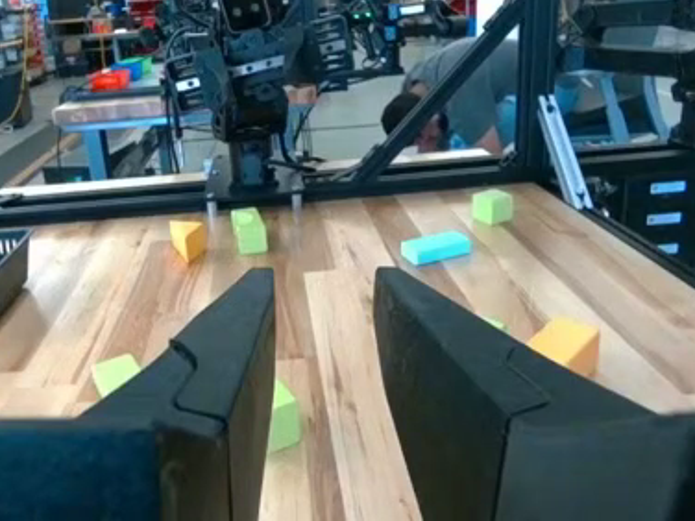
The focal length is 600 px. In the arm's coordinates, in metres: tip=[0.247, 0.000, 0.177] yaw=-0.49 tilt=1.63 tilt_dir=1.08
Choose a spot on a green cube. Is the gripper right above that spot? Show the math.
Green cube: pixel (283, 436)
Spot straight below the gripper: below the image
Gap right in the image ≈ -0.022 m
Gap up in the image ≈ 0.197 m
Image right, in the arm's axes = (cos(yaw), sin(yaw)) = (cos(-0.49), sin(-0.49)) = (0.882, -0.471)
Image up, in the arm's axes = (-sin(yaw), cos(yaw)) = (0.471, 0.882)
Move = gap right × image right + gap up × image up = -0.022 × (0.882, -0.471) + 0.197 × (0.471, 0.882) = (0.073, 0.184) m
Target = tip + move = (0.247, 0.000) + (0.073, 0.184) = (0.320, 0.184) m
Length of the move = √(0.073² + 0.184²) = 0.198 m
Lined up (within 0.02 m)? 0.198 ≥ 0.02, so no
